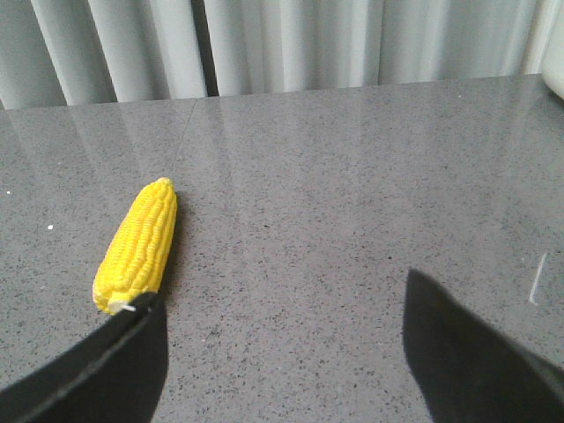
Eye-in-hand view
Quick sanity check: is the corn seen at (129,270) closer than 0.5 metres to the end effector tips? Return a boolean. True
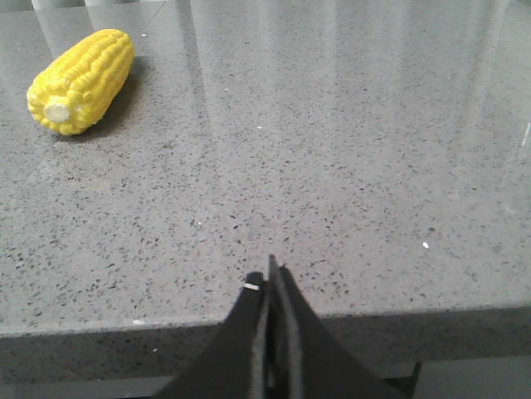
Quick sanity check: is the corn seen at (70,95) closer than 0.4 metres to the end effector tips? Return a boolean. True
